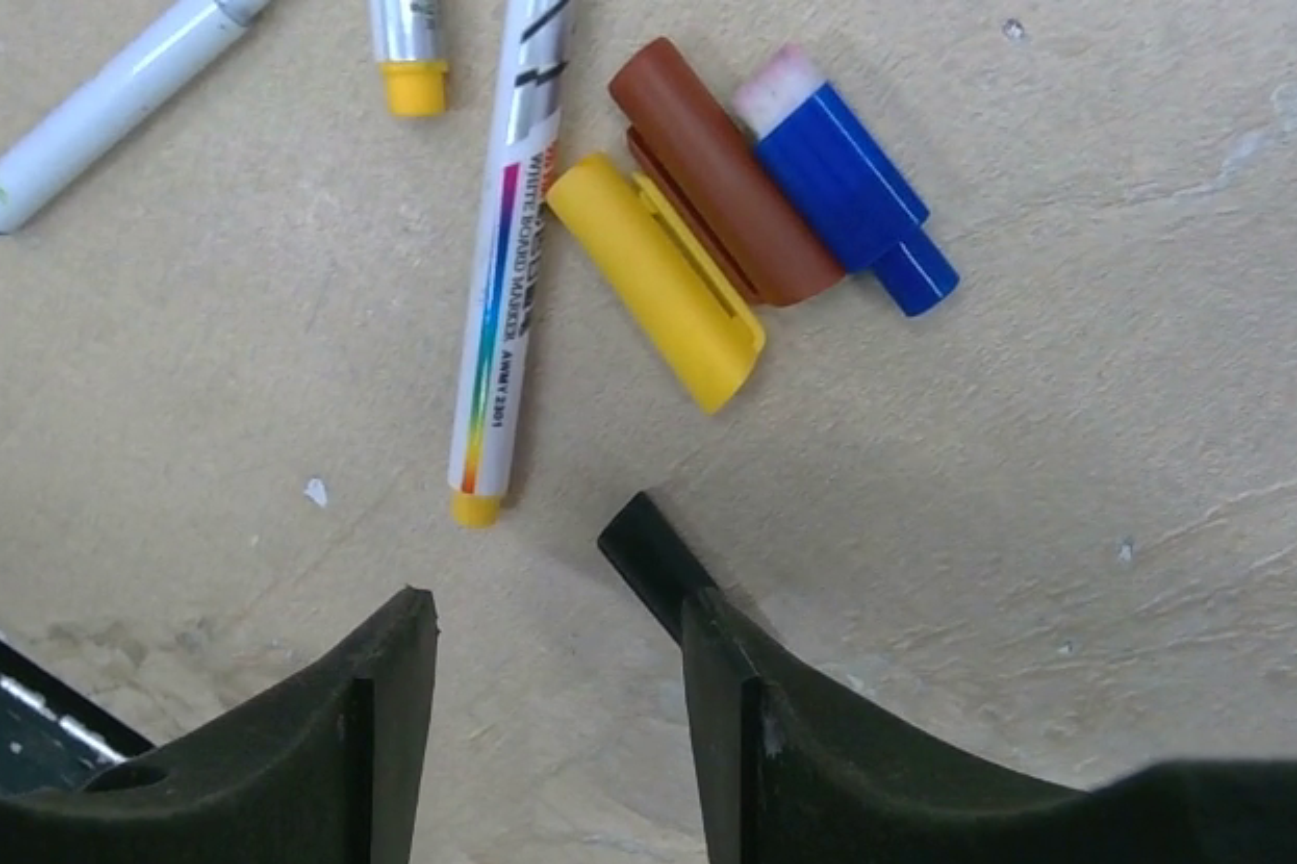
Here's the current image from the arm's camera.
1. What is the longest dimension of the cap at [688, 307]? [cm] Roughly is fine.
Approximately 4 cm.
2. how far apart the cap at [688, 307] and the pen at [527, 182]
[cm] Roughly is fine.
Close to 3 cm.
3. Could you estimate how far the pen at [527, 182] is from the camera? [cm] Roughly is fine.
Maybe 13 cm.
